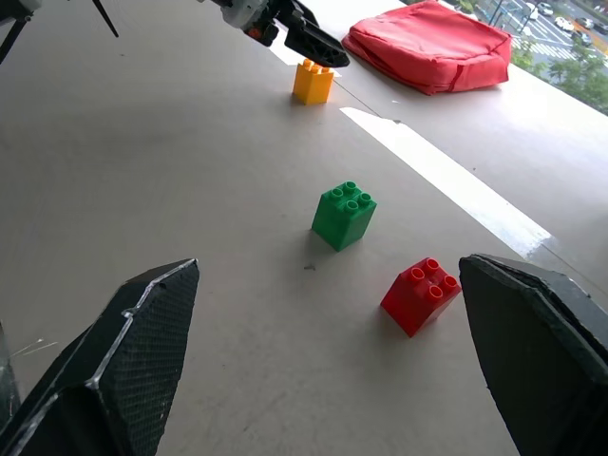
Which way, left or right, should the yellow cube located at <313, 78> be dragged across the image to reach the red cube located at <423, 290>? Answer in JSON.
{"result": "right"}
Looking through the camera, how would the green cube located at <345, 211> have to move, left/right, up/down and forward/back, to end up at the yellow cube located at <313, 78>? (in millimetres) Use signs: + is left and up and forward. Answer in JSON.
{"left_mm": 16, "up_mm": 150, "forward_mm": 140}
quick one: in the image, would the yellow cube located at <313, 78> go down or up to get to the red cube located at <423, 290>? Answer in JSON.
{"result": "down"}
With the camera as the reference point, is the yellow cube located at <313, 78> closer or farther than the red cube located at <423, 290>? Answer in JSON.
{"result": "farther"}
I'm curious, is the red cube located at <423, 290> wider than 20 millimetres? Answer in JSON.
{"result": true}
